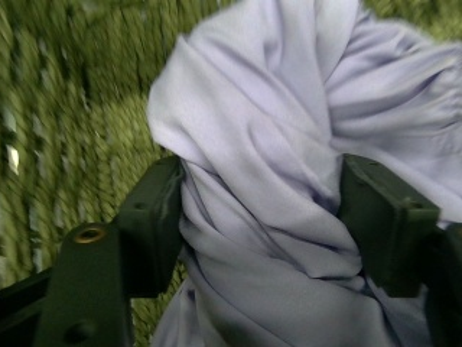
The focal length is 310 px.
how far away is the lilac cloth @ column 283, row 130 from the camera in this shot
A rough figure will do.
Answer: 9 cm.
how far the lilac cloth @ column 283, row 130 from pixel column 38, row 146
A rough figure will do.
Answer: 8 cm.
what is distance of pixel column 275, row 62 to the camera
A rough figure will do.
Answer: 9 cm.
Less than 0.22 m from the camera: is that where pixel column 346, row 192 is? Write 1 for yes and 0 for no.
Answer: 1
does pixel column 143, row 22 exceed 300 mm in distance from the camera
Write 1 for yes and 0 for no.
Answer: 0
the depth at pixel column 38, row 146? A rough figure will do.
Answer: 10 cm.
